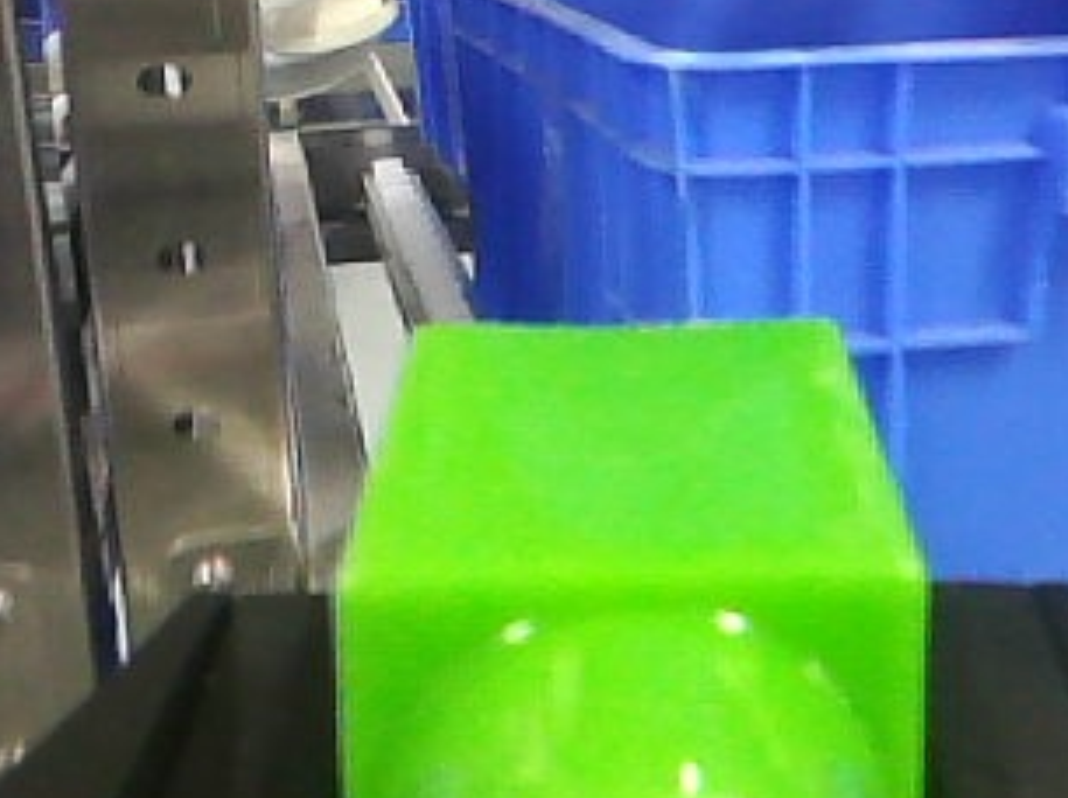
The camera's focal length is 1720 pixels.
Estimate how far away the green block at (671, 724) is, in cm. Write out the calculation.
Actual span ≈ 3.1 cm
Opposite edges: (341, 727), (926, 722)
Span in the image = √((926 − 341)² + (727 − 722)²) = 585 px
Depth = focal length × actual span / span in the image = 1720 × 3.1 / 585 = 9.1 cm
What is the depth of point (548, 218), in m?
0.62
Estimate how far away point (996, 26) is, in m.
0.91
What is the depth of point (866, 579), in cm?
9.0
